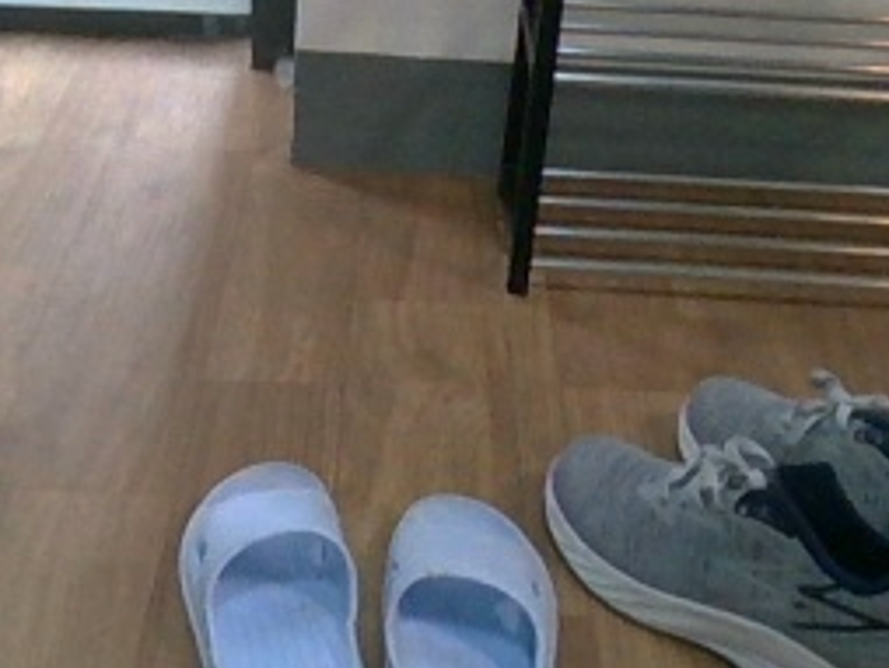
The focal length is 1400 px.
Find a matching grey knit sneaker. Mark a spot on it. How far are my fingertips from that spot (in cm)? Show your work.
Where the fingertips would meet: pixel (456, 647), depth ≈ 10.2 cm
Matching grey knit sneaker: pixel (743, 557), depth ≈ 77.8 cm
Ahead = object depth - fingertip depth = 77.8 - 10.2 = 67.6 cm
Right of the fingertips ≈ 22.0 cm
Down from the fingertips ≈ 9.3 cm
Distance = sqrt(ahead^2 + right^2 + down^2) = sqrt(67.6^2 + 22.0^2 + 9.3^2) = 71.7 cm
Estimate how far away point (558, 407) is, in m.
0.995
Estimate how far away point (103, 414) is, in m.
0.993
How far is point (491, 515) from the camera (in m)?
0.841
